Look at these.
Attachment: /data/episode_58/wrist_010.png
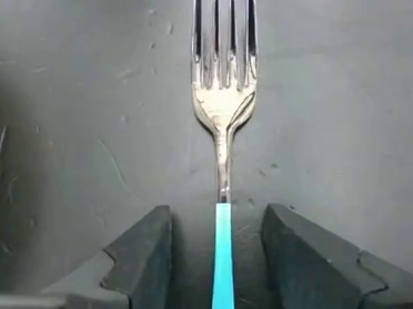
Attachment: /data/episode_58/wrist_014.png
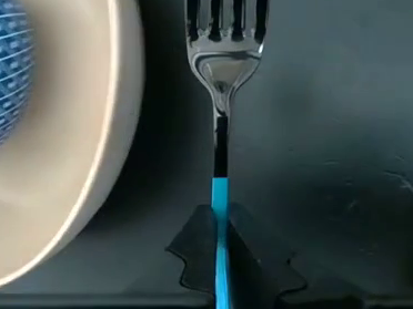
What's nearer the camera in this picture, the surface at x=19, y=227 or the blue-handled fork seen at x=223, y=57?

blue-handled fork seen at x=223, y=57

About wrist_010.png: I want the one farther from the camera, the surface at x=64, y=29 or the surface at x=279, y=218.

surface at x=64, y=29

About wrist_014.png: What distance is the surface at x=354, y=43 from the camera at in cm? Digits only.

14.4

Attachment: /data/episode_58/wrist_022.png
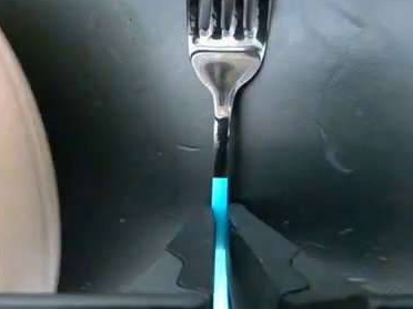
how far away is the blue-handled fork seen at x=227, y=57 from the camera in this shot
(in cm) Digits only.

9.9

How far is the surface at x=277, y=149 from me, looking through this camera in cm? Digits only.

10.4

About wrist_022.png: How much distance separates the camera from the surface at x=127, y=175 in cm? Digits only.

12.1

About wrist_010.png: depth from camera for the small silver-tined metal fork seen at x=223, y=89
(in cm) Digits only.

11.3

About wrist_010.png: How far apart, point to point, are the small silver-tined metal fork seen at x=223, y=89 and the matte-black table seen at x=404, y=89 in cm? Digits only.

5.5

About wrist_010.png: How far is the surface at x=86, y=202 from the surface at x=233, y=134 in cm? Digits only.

5.0

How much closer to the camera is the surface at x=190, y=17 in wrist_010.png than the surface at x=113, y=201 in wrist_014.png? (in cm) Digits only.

6.9

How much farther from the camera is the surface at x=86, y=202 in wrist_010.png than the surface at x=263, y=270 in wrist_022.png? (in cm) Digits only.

4.1

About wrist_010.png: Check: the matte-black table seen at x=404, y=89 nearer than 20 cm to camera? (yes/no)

Yes

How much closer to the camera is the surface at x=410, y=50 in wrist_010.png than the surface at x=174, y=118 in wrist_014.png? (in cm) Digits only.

5.8

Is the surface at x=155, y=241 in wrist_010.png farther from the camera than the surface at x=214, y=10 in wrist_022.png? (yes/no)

No

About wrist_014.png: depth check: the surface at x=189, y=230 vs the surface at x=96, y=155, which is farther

surface at x=96, y=155

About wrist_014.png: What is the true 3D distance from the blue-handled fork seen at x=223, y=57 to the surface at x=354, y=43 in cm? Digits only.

7.1

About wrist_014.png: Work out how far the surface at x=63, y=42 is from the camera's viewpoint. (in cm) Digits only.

18.9

